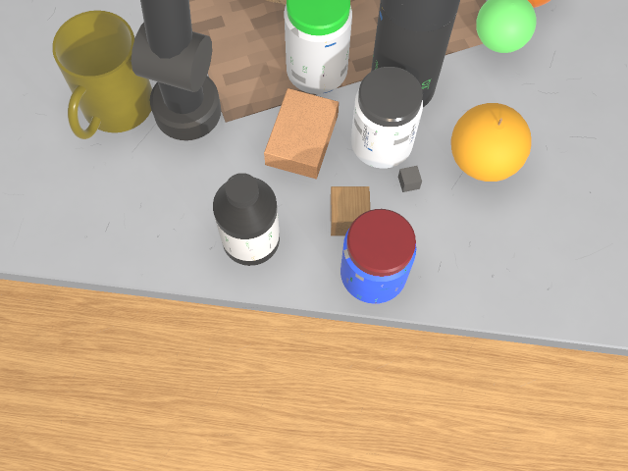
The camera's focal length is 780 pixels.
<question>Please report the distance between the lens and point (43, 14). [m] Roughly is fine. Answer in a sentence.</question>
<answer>Relative to the camera, point (43, 14) sits at a depth of 0.94 meters.</answer>
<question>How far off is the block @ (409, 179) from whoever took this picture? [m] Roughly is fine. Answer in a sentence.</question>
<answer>As far as I can tell, the block @ (409, 179) is 0.84 meters from the camera.</answer>
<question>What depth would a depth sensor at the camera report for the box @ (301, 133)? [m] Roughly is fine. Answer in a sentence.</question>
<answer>The distance between the camera and the box @ (301, 133) comes out to 0.84 meters.</answer>
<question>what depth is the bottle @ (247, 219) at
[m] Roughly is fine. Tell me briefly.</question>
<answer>The scene depth at the bottle @ (247, 219) is 0.73 meters.</answer>
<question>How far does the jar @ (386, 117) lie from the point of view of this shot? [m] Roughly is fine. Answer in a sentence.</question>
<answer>From the viewpoint of this photo, the jar @ (386, 117) is 0.77 meters away.</answer>
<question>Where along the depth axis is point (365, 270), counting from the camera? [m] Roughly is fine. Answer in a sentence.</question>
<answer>Seen from the camera, point (365, 270) lies at a depth of 0.72 meters.</answer>
